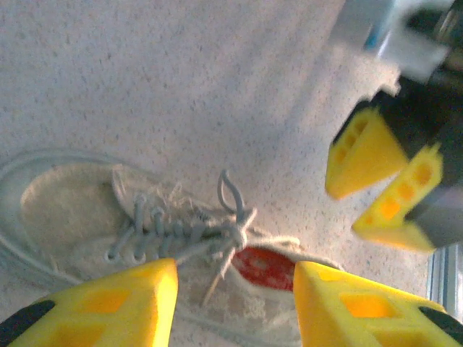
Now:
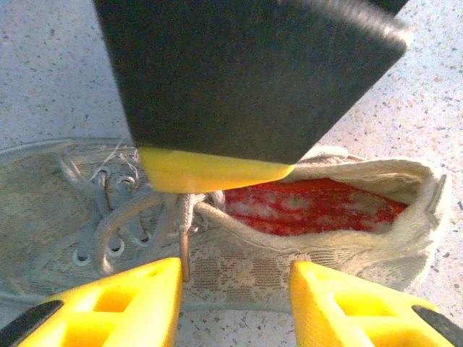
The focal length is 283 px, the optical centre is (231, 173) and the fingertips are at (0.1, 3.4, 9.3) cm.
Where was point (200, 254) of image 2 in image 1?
[196, 280]
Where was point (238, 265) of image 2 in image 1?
[220, 294]
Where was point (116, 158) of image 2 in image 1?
[155, 192]
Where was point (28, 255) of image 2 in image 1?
[70, 243]
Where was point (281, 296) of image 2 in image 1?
[240, 322]
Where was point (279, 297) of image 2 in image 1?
[240, 322]
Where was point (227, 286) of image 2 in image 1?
[210, 307]
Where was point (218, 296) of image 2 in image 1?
[201, 312]
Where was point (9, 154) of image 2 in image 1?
[77, 158]
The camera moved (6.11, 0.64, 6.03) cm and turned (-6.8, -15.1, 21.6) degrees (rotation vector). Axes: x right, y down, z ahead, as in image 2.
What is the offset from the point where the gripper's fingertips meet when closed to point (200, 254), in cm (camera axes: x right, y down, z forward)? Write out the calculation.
Match in image 1: (196, 280)
Lens distortion: small
Corrected for the turn = (196, 280) rotated by (6.8, 15.1, -21.6) degrees = (304, 237)
Disparity in x = 304 - 200 = 104 px
Pixels from centre = 304 - 231 = 73 px
Depth = (focal length * move right - pixels from centre * move ahead) / disparity = (283 * 6.11 - 73 * 6.03) / 104 = (1729.13 - 440.19) / 104 = 1288.94 / 104 = 12.4 cm
Right of the camera = (x - centre x) * depth / focal length = (200 - 231) * 12.4 / 283 = -1.4 cm
Down from the camera = (y - centre y) * depth / focal length = (254 - 173) * 12.4 / 283 = 3.5 cm
Offset = (right, down, depth) - fingertips = (-1.4, 3.5, 12.4) - (0.1, 3.4, 9.3) = (-1.5, 0.1, 3.1) cm
If I closed now, would that point be between the fingertips? no
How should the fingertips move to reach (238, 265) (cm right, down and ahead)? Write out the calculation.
Match in image 1: (220, 294)
Lens distortion: small
Corrected for the turn = (220, 294) rotated by (6.8, 15.1, -21.6) degrees = (333, 243)
Disparity in x = 333 - 238 = 95 px
Pixels from centre = 333 - 231 = 102 px
Depth = (focal length * move right - pixels from centre * move ahead) / disparity = (283 * 6.11 - 102 * 6.03) / 95 = (1729.13 - 615.06) / 95 = 1114.07 / 95 = 11.7 cm
Right of the camera = (x - centre x) * depth / focal length = (238 - 231) * 11.7 / 283 = 0.3 cm
Down from the camera = (y - centre y) * depth / focal length = (265 - 173) * 11.7 / 283 = 3.8 cm
Offset = (right, down, depth) - fingertips = (0.3, 3.8, 11.7) - (0.1, 3.4, 9.3) = (0.2, 0.4, 2.4) cm
If I closed now, would that point be between the fingertips? no
